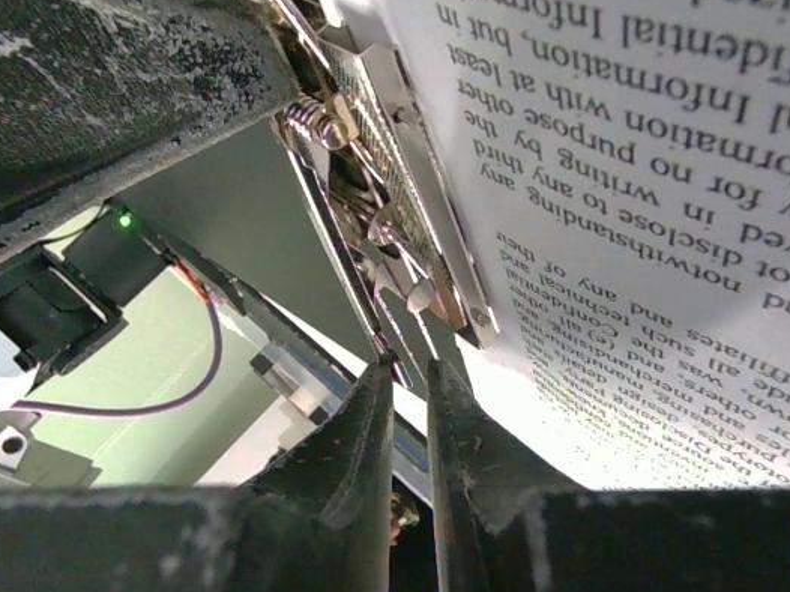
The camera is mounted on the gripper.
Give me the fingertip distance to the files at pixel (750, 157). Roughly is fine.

Straight-line range from the fingertips to the files at pixel (750, 157): 11 centimeters.

